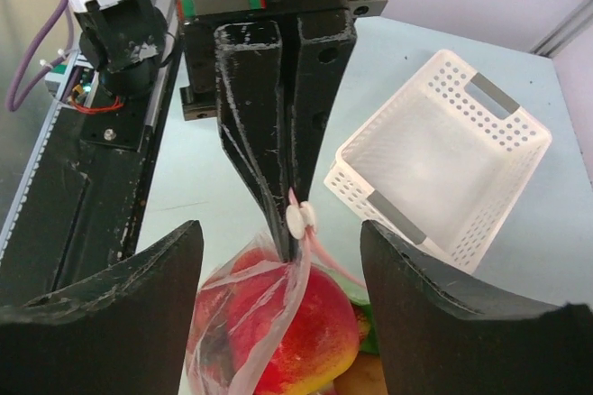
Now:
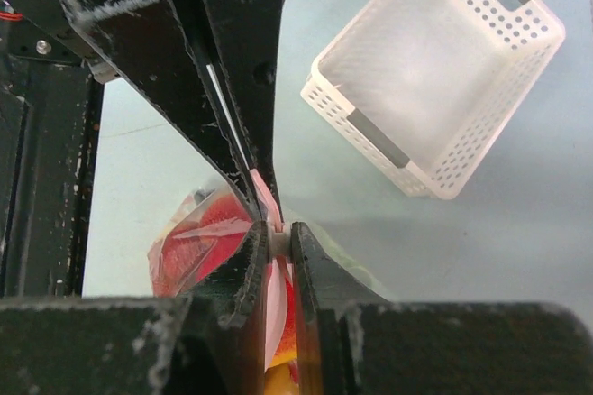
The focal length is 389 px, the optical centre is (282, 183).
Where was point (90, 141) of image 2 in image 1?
[136, 215]
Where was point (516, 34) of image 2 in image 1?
[509, 138]
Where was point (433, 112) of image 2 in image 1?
[443, 202]
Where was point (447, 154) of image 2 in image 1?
[460, 239]
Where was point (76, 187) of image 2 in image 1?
[119, 253]
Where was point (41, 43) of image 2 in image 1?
[108, 131]
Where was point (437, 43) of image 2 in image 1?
[441, 145]
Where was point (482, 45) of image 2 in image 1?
[481, 147]
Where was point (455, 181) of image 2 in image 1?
[470, 259]
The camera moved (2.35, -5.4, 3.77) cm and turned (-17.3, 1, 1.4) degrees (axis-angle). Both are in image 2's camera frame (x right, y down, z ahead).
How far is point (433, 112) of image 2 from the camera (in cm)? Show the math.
Match in image 1: (443, 202)
Lens distortion: small
Corrected for the turn = (443, 202) rotated by (17.3, -1, -1.4) degrees = (439, 79)
Shift in y = 79 - 112 = -33 px
Pixels from centre = 79 - 183 = -104 px
Depth = (focal length * move down - pixels from centre * move ahead) / shift = (389 * (-5.4) - (-104) * 3.77) / (-33) = (-2100.6 - (-392.08)) / (-33) = -1708.52 / (-33) = 51.8 cm
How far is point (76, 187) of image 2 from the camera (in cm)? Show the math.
Match in image 1: (119, 253)
Lens distortion: small
Corrected for the turn = (119, 253) rotated by (17.3, -1, -1.4) degrees = (113, 139)
Shift in y = 139 - 187 = -48 px
Pixels from centre = 139 - 183 = -44 px
Depth = (focal length * move down - pixels from centre * move ahead) / shift = (389 * (-5.4) - (-44) * 3.77) / (-48) = (-2100.6 - (-165.88)) / (-48) = -1934.72 / (-48) = 40.3 cm
